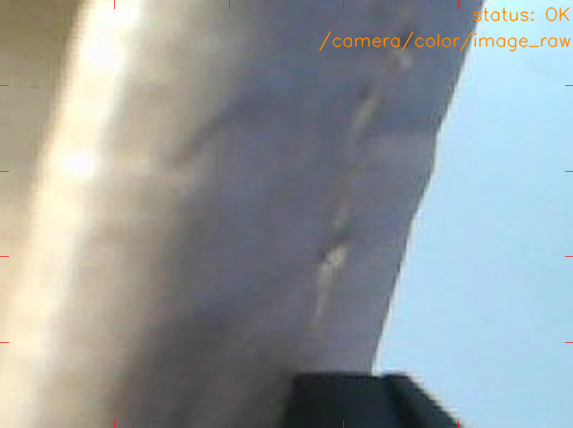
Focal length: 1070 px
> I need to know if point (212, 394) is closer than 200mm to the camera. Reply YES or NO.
YES
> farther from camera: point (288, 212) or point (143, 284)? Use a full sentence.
Of point (288, 212) and point (143, 284), the one sitting further away is point (288, 212).
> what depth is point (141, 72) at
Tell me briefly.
The camera sees point (141, 72) at a depth of 72mm.
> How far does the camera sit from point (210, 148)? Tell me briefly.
The z-distance from the camera to point (210, 148) is 78mm.
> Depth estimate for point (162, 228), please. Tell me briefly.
The estimated depth of point (162, 228) from the camera is 75mm.
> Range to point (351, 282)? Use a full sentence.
As far as I can tell, point (351, 282) is 142mm from the camera.
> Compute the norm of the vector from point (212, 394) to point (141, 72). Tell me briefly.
distance from point (212, 394) to point (141, 72) is roughly 31mm
